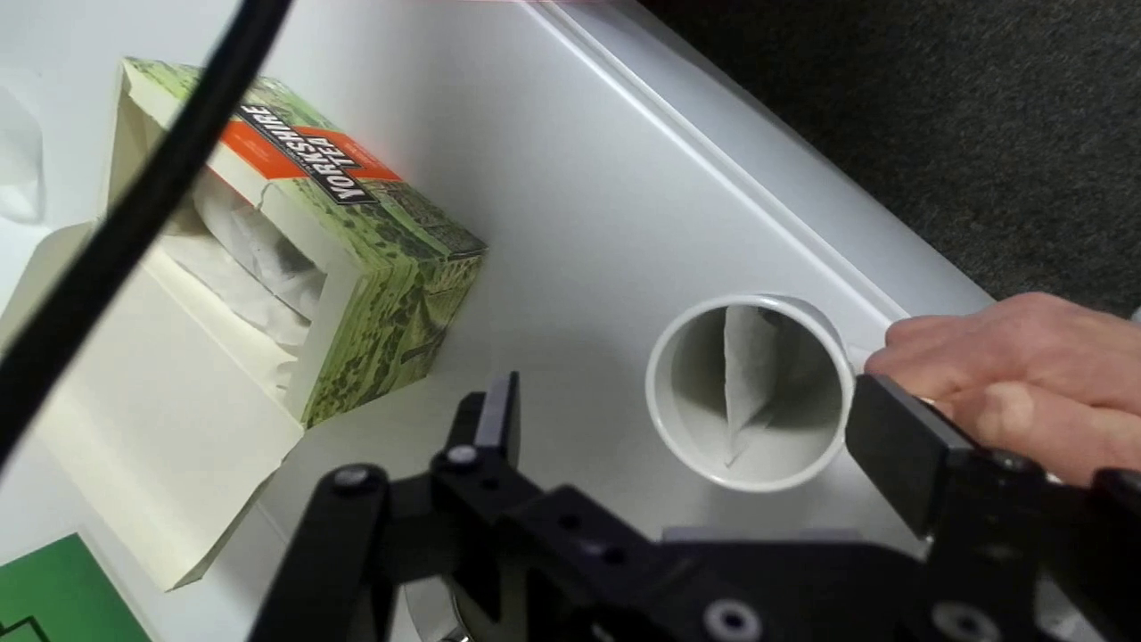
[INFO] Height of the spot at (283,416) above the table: 12.3 centimeters
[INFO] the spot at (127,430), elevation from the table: 14.7 centimeters
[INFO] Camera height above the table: 38.7 centimeters
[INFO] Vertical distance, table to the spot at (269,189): 12.5 centimeters
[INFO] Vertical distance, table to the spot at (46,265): 13.7 centimeters
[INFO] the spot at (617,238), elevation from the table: 0.0 centimeters
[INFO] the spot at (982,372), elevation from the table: 17.2 centimeters
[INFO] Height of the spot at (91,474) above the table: 17.2 centimeters
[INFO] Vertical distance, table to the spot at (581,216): 0.0 centimeters
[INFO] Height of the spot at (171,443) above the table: 14.4 centimeters
